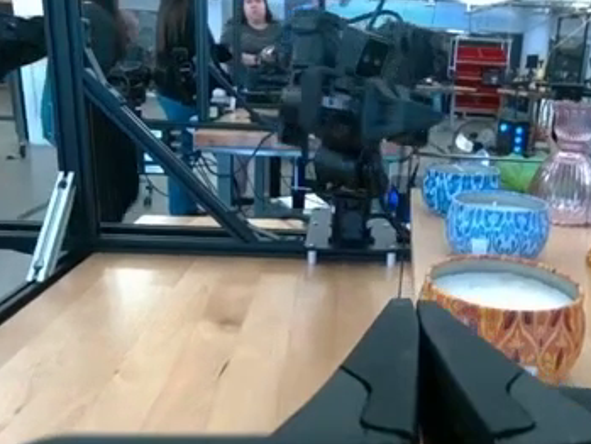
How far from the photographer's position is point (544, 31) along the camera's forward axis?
13.845 feet

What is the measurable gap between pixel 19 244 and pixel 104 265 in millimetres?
139

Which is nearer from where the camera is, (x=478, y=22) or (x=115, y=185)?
(x=115, y=185)

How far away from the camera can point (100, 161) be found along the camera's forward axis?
78.6cm

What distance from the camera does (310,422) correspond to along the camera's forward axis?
0.062m

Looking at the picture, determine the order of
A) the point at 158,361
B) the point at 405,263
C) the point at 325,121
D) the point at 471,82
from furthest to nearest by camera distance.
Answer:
the point at 471,82
the point at 405,263
the point at 325,121
the point at 158,361

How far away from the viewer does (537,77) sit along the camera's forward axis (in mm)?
4151

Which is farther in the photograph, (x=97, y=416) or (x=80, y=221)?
(x=80, y=221)

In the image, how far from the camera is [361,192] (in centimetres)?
72.6

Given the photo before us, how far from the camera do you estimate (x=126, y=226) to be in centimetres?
82.4

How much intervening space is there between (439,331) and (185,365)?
1.437ft

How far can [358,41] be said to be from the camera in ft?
1.941

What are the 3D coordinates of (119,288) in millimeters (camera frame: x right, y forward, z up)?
(-198, 658, -77)

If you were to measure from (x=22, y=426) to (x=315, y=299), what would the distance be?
30.8 centimetres

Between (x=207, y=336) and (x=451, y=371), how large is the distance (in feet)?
1.613

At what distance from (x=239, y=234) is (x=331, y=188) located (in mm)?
143

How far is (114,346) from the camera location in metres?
0.527

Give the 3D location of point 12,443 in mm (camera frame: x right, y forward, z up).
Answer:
(-191, 399, -151)

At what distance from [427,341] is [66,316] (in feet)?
1.869

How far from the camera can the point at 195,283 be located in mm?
668

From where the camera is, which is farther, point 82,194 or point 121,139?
point 121,139

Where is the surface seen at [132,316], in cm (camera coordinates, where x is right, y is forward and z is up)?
(-16.4, 58.9, -9.7)

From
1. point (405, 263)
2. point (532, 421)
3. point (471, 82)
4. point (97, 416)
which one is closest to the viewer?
point (532, 421)
